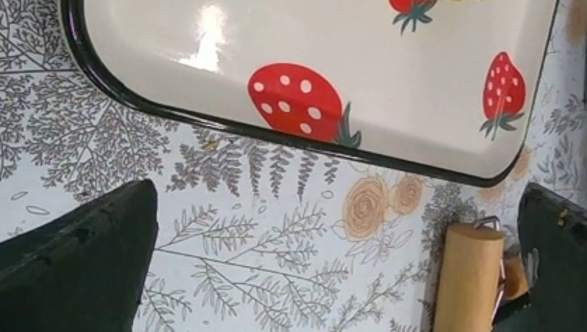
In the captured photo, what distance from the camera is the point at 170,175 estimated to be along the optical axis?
0.277 meters

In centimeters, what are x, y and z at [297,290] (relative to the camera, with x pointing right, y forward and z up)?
(0.3, 34.7, -7.0)

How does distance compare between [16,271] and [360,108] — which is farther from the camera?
[360,108]

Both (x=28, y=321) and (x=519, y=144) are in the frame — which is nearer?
(x=28, y=321)

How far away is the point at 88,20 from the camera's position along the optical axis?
237 millimetres

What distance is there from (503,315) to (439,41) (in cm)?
26.7

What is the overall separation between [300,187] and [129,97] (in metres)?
0.118

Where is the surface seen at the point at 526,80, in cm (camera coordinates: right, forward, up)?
(18.5, 46.1, 6.8)

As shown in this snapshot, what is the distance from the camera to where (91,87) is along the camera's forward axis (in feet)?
0.801

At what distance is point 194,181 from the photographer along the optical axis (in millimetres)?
286

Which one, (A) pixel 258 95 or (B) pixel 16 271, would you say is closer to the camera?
(B) pixel 16 271

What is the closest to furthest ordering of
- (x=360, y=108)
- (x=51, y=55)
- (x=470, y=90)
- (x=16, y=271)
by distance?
(x=16, y=271)
(x=51, y=55)
(x=360, y=108)
(x=470, y=90)

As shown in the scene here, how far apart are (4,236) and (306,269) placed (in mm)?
163

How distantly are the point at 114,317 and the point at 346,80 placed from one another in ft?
0.754

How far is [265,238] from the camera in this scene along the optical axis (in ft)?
1.060

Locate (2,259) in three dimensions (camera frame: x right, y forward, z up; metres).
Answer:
(-0.044, 0.097, -0.014)

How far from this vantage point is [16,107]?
22.8 centimetres

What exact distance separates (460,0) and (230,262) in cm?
22.4

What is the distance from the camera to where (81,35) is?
8.73 inches

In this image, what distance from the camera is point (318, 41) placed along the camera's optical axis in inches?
12.34

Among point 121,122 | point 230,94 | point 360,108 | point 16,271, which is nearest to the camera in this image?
point 16,271

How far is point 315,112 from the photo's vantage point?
1.059 ft

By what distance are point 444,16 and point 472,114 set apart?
81mm
